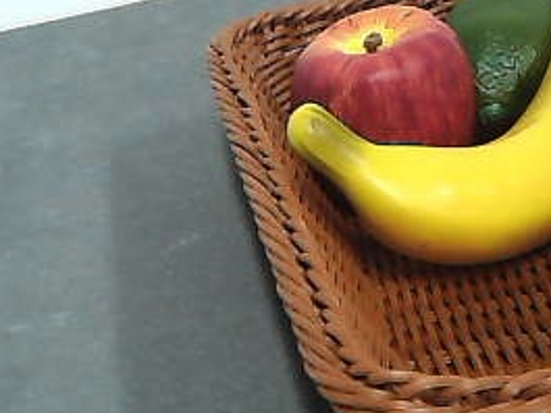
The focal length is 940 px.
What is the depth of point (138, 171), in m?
0.47
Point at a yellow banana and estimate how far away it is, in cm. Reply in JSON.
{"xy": [493, 200], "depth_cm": 30.6}
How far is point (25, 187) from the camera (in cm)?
48.1
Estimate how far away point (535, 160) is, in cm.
31.4
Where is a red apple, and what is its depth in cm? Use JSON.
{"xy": [387, 69], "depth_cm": 33.5}
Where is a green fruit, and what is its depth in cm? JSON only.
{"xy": [506, 23], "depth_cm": 37.8}
